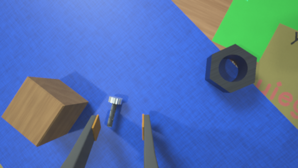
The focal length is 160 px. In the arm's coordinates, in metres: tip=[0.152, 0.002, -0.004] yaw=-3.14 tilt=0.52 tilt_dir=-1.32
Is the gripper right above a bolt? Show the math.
Bolt: pixel (112, 110)
Where the gripper would land: (124, 118)
Error right in the picture: about -0.009 m
Error up in the picture: about 0.010 m
Picture right, in the arm's axes = (cos(yaw), sin(yaw)) = (cos(-3.14), sin(-3.14)) = (-1.000, -0.002)
Picture up, in the arm's axes = (-sin(yaw), cos(yaw)) = (0.002, -1.000)
Move = error right * picture right + error up * picture up = -0.009 * (-1.000, -0.002) + 0.010 * (0.002, -1.000) = (0.009, -0.010) m
New position = tip + move = (0.152, 0.002) + (0.009, -0.010) = (0.161, -0.008) m
Length of the move = sqrt(0.009^2 + (-0.010)^2) = 0.013 m
Lined up (within 0.02 m)? 0.013 < 0.02, so yes
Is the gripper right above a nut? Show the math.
Nut: pixel (242, 64)
Where the gripper would land: (124, 118)
Error right in the picture: about 0.118 m
Error up in the picture: about 0.055 m
Picture right, in the arm's axes = (cos(yaw), sin(yaw)) = (cos(-3.14), sin(-3.14)) = (-1.000, -0.002)
Picture up, in the arm's axes = (-sin(yaw), cos(yaw)) = (0.002, -1.000)
Move = error right * picture right + error up * picture up = 0.118 * (-1.000, -0.002) + 0.055 * (0.002, -1.000) = (-0.118, -0.055) m
New position = tip + move = (0.152, 0.002) + (-0.118, -0.055) = (0.034, -0.053) m
Length of the move = sqrt((-0.118)^2 + (-0.055)^2) = 0.130 m
Lined up (within 0.02 m)? 0.130 >= 0.02, so no
